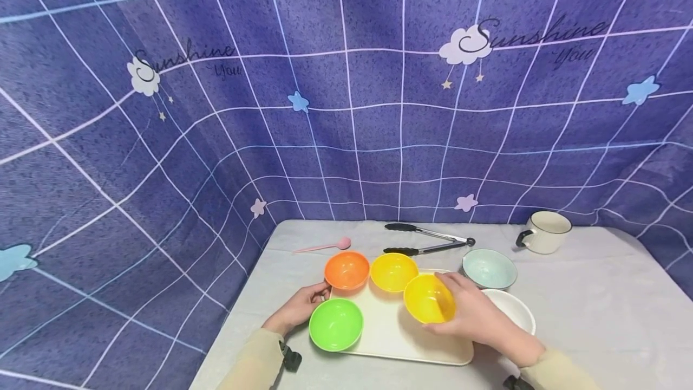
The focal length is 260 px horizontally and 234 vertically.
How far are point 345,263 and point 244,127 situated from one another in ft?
1.452

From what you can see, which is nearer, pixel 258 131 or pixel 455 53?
pixel 455 53

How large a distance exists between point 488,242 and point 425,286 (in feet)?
0.952

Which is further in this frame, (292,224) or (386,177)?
(292,224)

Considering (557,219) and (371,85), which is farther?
(557,219)

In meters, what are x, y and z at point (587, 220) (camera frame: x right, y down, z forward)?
(0.622, 0.075, 0.685)

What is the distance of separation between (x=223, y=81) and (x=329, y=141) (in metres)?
0.255

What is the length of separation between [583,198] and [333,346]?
27.25 inches

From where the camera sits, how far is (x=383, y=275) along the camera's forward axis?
2.045ft

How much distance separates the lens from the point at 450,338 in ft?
1.678

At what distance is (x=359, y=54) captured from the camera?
46.4 cm

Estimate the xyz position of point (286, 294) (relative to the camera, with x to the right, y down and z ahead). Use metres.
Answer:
(-0.169, 0.279, 0.651)

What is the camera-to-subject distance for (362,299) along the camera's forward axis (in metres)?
0.621

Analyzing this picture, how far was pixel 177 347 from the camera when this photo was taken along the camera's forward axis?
511mm

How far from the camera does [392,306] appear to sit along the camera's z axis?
1.941ft

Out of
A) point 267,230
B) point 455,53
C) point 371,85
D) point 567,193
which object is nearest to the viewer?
point 455,53

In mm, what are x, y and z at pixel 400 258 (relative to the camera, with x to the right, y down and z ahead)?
(114, 169, 614)

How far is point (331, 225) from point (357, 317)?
337 mm

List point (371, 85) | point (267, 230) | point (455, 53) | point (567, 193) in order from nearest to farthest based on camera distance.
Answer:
1. point (455, 53)
2. point (371, 85)
3. point (567, 193)
4. point (267, 230)

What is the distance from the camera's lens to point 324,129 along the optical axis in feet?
1.867

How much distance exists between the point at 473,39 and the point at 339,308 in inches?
23.22

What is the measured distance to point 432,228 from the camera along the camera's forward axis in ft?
2.516

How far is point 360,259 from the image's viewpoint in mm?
658
